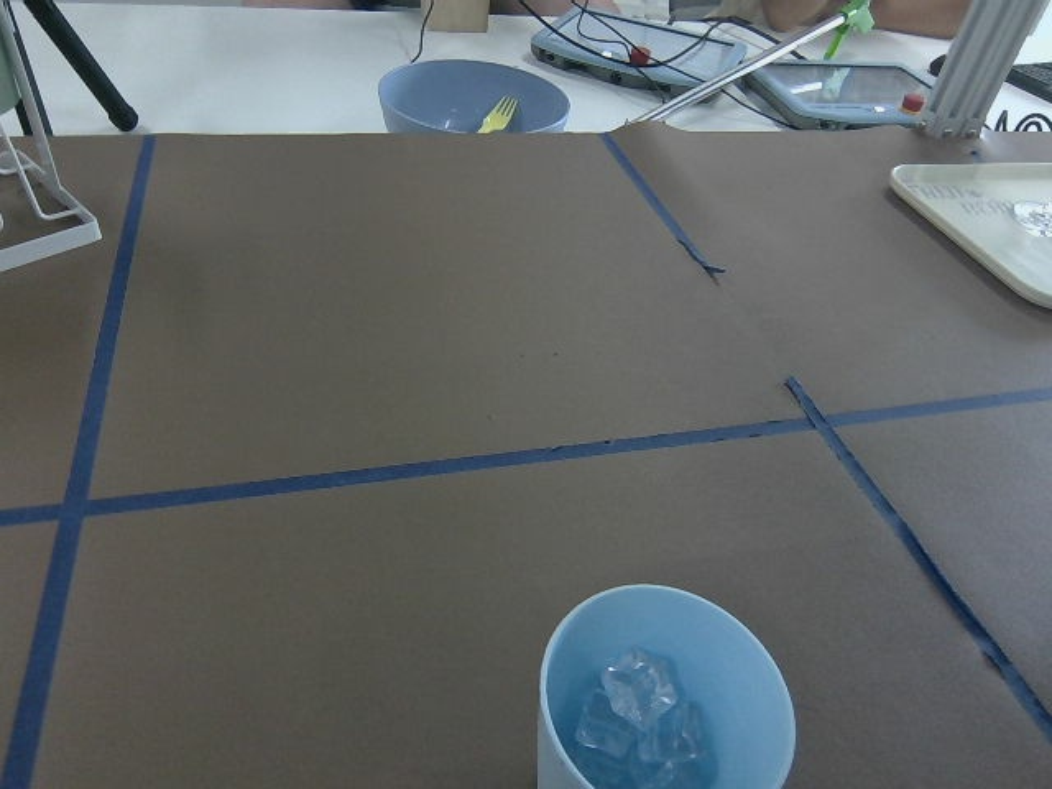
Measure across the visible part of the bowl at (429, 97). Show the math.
Real span ~ 19.3 cm
Edges: (380, 96), (566, 96)
Apparent span = 566 - 380 = 186 px
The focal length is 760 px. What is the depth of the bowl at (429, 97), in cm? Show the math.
Depth = focal length * real span / apparent span = 760 * 19.3 / 186 = 78.9 cm
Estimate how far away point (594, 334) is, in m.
0.496
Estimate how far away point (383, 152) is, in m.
0.649
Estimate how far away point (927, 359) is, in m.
0.517
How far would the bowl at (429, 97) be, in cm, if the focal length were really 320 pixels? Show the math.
Depth = focal length * real span / apparent span = 320 * 19.3 / 186 = 33.2 cm
